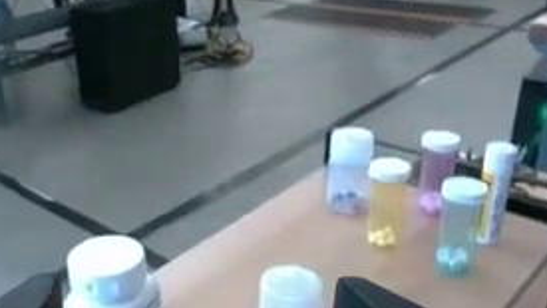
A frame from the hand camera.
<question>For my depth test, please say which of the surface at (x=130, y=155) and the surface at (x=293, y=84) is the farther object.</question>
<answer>the surface at (x=293, y=84)</answer>
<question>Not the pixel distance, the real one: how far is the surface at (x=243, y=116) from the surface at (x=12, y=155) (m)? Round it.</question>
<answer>~1.2 meters</answer>
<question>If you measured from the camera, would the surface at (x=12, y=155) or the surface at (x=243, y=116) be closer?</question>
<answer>the surface at (x=12, y=155)</answer>
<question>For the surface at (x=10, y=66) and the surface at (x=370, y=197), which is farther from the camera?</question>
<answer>the surface at (x=10, y=66)</answer>
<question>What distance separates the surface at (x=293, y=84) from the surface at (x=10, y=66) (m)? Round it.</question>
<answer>~1.7 meters</answer>
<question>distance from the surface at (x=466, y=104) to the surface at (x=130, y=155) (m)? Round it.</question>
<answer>~1.8 meters</answer>
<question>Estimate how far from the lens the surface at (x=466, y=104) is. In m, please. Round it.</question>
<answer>~3.6 meters</answer>
